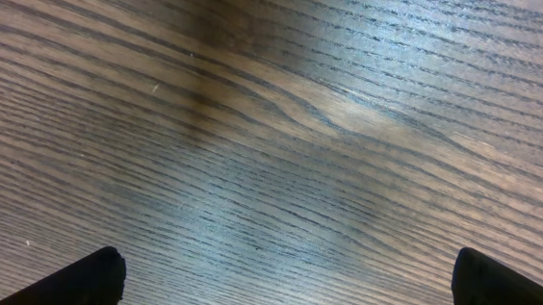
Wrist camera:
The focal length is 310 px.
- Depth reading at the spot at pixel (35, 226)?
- Looks like 0.151 meters.
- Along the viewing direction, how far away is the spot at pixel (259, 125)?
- It's about 0.127 meters away.
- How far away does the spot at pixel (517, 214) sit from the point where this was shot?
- 0.132 meters from the camera.
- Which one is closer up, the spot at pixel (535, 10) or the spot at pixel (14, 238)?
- The spot at pixel (535, 10), I think.
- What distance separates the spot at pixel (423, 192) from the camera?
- The camera is 0.132 meters from the spot at pixel (423, 192).
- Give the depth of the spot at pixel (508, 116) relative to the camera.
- It's roughly 0.118 meters from the lens.
